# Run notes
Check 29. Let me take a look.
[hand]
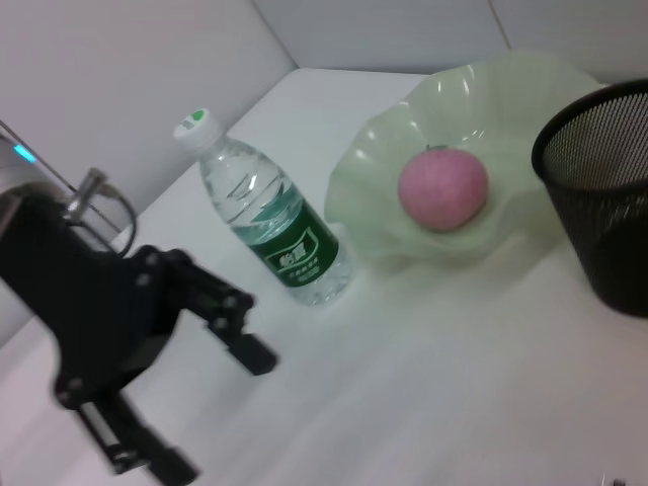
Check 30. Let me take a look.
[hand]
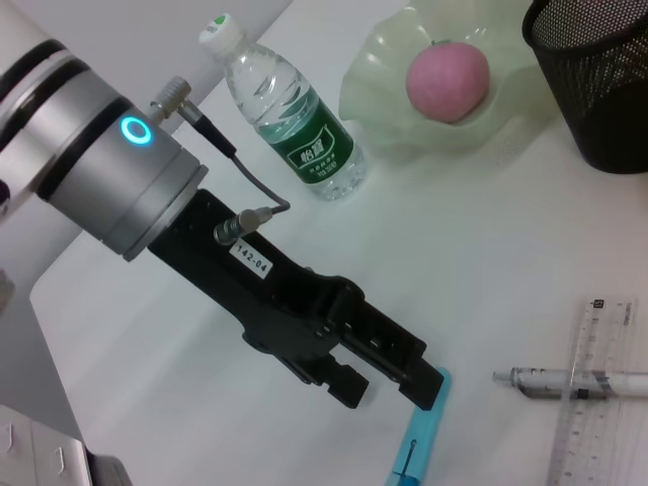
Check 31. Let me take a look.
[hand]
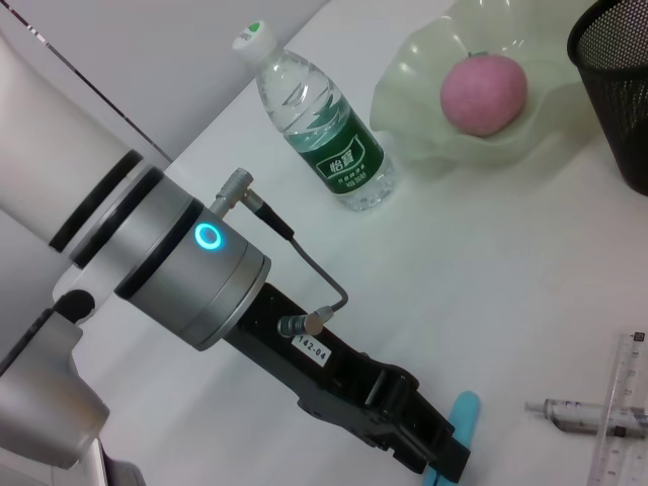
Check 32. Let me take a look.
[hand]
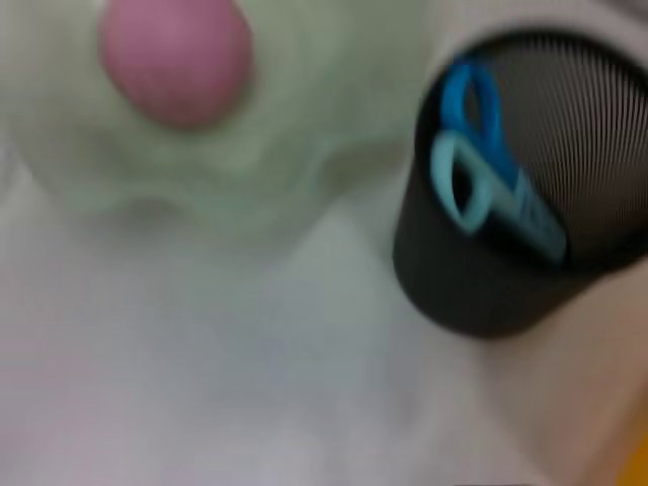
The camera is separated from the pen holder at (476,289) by 8.4 inches.
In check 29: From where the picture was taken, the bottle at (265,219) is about 17.5 inches away.
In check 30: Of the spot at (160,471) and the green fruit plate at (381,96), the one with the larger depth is the green fruit plate at (381,96).
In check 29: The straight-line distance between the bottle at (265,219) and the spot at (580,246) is 8.5 inches.
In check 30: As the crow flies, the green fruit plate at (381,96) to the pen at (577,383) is 13.1 inches.
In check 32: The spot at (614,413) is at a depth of 10.3 inches.
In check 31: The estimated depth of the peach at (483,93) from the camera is 18.6 inches.
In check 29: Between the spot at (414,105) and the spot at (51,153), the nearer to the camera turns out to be the spot at (414,105).
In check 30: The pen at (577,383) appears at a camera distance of 12.1 inches.
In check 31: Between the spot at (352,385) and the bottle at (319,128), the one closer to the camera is the spot at (352,385).
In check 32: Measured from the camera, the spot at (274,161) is 11.6 inches away.
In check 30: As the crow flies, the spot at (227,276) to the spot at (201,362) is 10.1 inches.
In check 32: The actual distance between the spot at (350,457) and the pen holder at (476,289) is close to 3.8 inches.
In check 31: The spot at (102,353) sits 25.9 inches from the camera.
